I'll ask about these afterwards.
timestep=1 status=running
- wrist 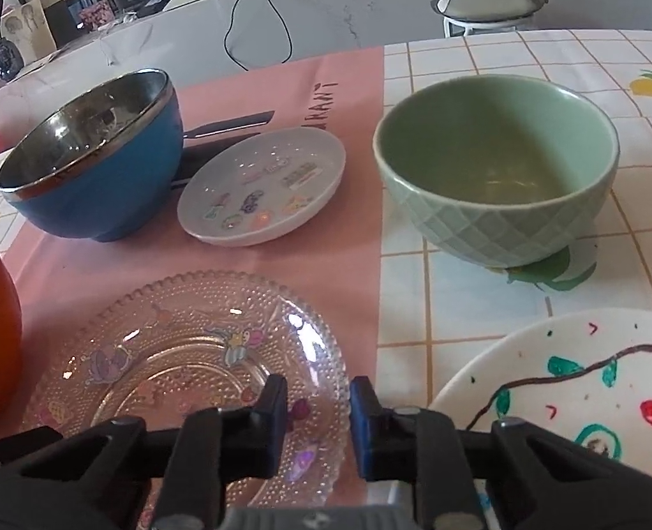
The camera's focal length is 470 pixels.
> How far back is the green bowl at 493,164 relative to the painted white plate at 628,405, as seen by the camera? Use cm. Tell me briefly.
The green bowl at 493,164 is farther by 8.0 centimetres.
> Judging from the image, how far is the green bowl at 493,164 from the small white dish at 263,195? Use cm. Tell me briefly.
The distance is about 12.3 centimetres.
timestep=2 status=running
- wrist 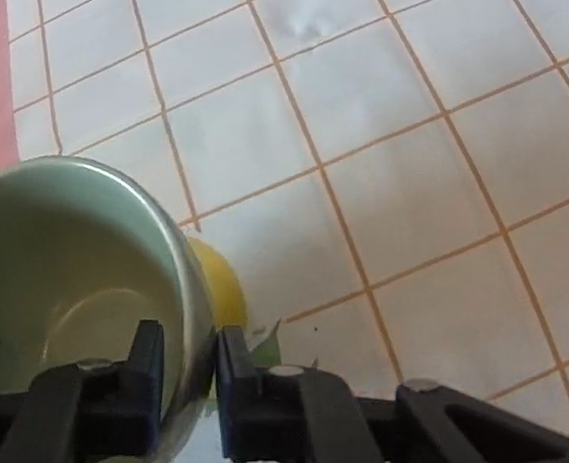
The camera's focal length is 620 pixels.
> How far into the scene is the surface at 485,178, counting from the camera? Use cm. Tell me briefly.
Roughly 20.2 centimetres.
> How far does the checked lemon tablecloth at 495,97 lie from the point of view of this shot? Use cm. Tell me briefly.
About 21.1 centimetres from the camera.
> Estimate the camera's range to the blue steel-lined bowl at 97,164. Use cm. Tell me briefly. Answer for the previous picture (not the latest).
Around 21.7 centimetres.
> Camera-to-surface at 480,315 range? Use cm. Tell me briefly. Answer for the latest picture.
It's roughly 18.9 centimetres from the lens.
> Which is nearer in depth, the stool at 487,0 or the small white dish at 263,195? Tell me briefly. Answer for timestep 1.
The small white dish is nearer.
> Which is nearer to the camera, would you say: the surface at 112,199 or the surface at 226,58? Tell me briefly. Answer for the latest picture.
It looks like the surface at 112,199 is nearer.
